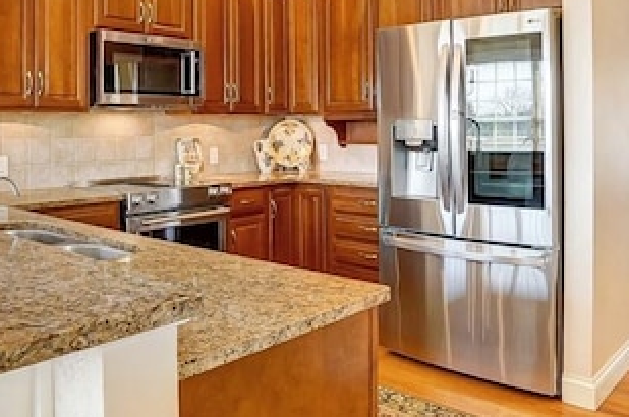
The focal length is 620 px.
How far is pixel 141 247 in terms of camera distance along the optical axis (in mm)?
1674

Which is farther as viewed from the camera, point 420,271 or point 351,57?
point 351,57

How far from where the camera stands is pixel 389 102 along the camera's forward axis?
3348mm

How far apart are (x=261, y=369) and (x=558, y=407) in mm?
2253

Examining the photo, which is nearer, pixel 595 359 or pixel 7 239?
pixel 7 239

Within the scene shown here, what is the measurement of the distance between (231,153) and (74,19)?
67.1 inches

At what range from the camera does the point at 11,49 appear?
289cm

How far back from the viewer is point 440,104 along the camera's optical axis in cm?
314

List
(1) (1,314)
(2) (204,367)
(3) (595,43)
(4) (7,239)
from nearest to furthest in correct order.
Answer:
(1) (1,314), (2) (204,367), (4) (7,239), (3) (595,43)

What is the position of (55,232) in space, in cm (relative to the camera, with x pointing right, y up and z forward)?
(-82, -8, 189)

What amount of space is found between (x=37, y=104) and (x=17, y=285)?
2464mm

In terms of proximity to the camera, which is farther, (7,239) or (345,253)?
(345,253)

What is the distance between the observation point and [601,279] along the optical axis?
2967 mm

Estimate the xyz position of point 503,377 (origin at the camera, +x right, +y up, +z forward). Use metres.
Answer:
(0.86, -0.77, 3.14)

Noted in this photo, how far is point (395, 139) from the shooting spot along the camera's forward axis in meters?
3.34

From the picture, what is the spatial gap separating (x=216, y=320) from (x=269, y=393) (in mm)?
164

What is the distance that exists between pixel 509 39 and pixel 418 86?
50cm

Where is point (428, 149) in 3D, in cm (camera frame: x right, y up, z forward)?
(56, 31, 323)

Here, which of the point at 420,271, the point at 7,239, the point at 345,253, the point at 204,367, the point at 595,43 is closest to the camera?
the point at 204,367

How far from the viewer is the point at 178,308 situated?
77cm

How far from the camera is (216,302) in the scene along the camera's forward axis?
120 cm

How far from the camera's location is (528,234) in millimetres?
2980

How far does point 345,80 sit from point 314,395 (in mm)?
3238
